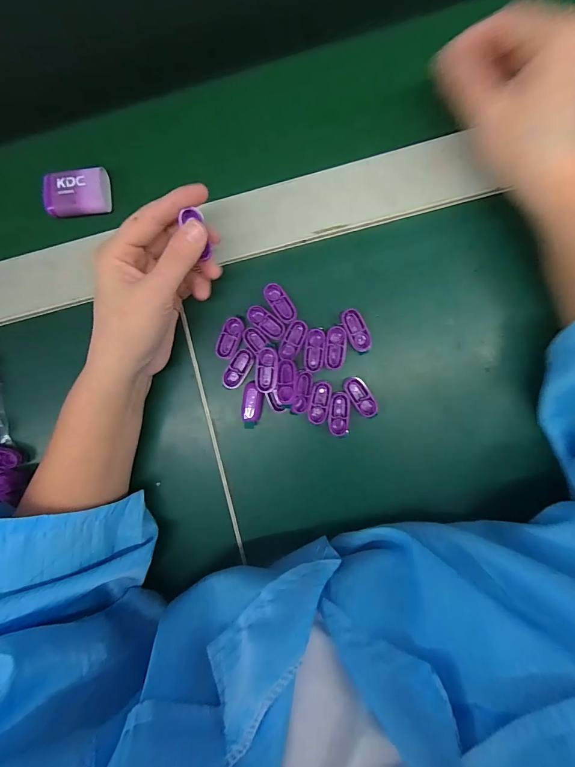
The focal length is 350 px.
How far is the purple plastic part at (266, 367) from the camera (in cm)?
27.4
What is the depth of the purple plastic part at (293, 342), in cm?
27.6
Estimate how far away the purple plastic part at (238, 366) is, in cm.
28.1
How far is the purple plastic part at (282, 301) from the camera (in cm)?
27.6
